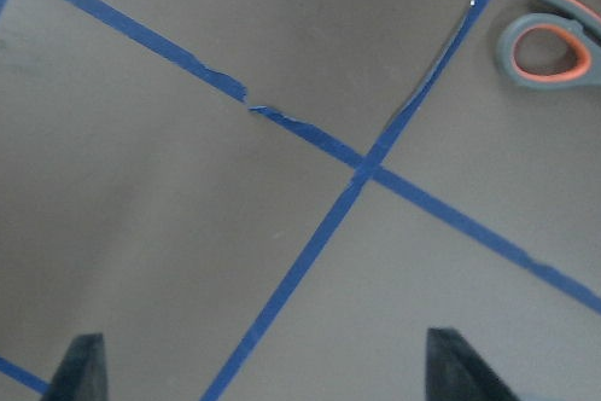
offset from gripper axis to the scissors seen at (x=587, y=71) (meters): 0.18 right; 0.08 up
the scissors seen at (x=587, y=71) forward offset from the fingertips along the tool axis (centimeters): 15
